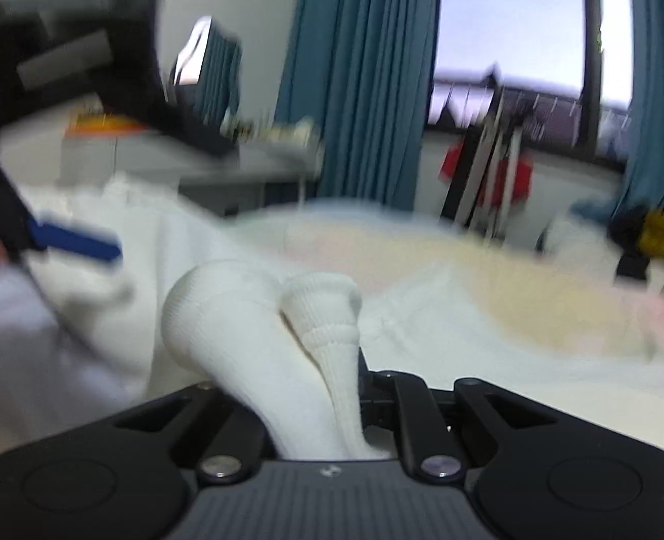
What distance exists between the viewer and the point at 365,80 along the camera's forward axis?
1.80 metres

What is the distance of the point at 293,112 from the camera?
2.10 meters

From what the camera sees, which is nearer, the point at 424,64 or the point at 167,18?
the point at 167,18

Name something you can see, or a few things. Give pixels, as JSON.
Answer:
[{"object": "white pants", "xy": [321, 319]}]

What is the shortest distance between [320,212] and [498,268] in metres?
0.34

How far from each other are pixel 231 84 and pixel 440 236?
161.6 cm

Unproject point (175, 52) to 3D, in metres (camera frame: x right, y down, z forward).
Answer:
(-0.734, -1.020, 1.441)

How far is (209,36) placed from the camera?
152.1cm

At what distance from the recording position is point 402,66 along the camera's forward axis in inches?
65.43

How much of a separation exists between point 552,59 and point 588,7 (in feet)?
1.29

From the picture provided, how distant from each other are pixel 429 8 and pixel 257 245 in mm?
1726

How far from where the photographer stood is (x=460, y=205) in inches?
39.41

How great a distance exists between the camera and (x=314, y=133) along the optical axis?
1.89 metres

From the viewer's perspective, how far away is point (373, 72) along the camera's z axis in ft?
5.82

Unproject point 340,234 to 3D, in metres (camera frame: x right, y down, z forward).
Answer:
(0.012, -0.053, 0.555)

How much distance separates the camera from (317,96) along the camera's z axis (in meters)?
1.99

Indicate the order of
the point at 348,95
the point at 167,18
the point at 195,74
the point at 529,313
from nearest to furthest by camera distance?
the point at 529,313 < the point at 167,18 < the point at 195,74 < the point at 348,95

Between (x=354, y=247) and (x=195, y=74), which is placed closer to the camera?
(x=354, y=247)
